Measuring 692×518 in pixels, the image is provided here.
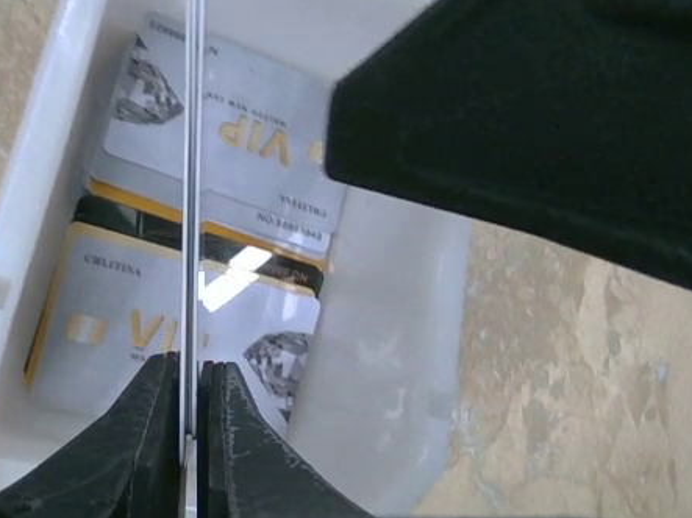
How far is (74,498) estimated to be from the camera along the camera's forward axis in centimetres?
7.0

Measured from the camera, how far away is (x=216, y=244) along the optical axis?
21.8 centimetres

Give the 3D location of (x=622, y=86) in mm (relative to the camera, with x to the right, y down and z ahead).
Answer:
(27, -17, 71)

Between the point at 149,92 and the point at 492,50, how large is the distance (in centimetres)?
16.1

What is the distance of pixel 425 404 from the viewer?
0.175 m

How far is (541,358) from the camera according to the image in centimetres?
29.8

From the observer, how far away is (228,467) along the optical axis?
0.277 ft

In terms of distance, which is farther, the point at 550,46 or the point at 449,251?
the point at 449,251

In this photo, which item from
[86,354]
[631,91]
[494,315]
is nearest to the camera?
[631,91]

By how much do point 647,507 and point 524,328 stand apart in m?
0.096

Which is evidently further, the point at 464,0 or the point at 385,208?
the point at 385,208

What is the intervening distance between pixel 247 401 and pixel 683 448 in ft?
0.908

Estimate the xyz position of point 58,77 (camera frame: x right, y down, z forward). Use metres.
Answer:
(-0.064, -0.041, 0.142)

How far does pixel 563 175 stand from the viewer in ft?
0.248

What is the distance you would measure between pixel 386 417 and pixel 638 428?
17.8cm

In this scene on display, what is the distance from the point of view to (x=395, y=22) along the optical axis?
0.699ft

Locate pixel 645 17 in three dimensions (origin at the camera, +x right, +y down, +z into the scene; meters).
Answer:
(0.028, -0.023, 0.069)

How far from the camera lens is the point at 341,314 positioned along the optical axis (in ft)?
0.734

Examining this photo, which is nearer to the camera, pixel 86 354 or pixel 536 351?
pixel 86 354

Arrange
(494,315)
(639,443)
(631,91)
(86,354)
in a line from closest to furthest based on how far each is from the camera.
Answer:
(631,91)
(86,354)
(494,315)
(639,443)

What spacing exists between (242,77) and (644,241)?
18.5 cm

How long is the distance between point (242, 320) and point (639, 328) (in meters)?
0.198

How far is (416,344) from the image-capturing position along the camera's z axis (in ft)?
0.596
